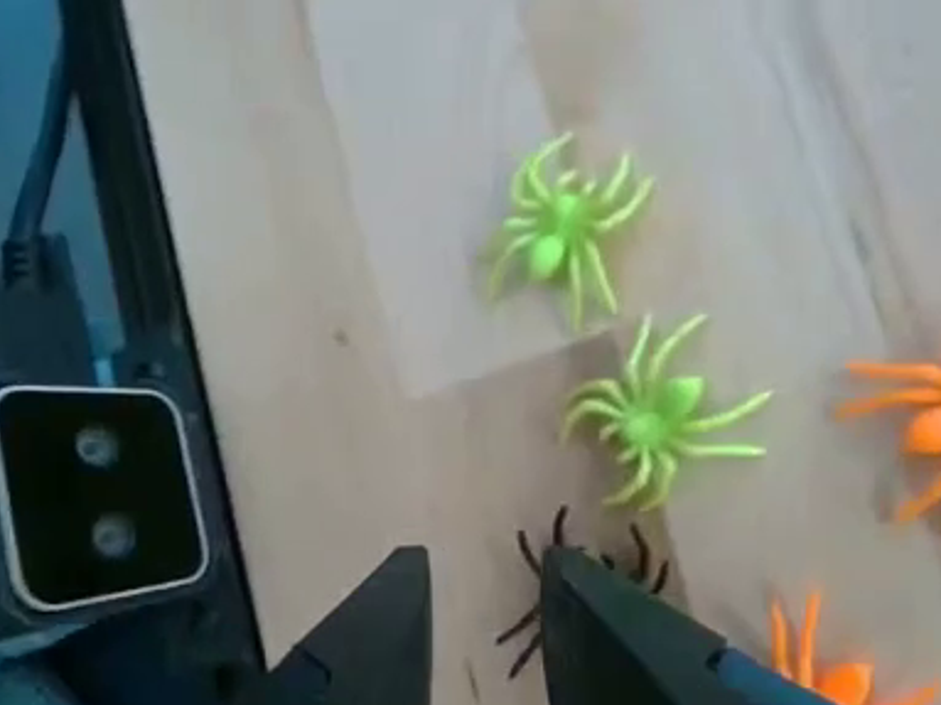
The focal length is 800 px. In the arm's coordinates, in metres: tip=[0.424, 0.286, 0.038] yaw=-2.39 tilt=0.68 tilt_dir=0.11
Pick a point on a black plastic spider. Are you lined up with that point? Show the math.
Black plastic spider: pixel (558, 529)
Spot straight below the gripper: (588, 552)
Error right in the image ~ -0.005 m
Error up in the image ~ 0.003 m
Image right, in the arm's axes = (cos(yaw), sin(yaw)) = (cos(-2.39), sin(-2.39)) = (-0.731, -0.683)
Image up, in the arm's axes = (-sin(yaw), cos(yaw)) = (0.683, -0.731)
Move = error right * image right + error up * image up = -0.005 * (-0.731, -0.683) + 0.003 * (0.683, -0.731) = (0.006, 0.001) m
New position = tip + move = (0.424, 0.286) + (0.006, 0.001) = (0.430, 0.287) m
Distance to move = sqrt(0.006**2 + 0.001**2) = 0.006 m
Lined up (within 0.02 m)? 0.006 < 0.02, so yes
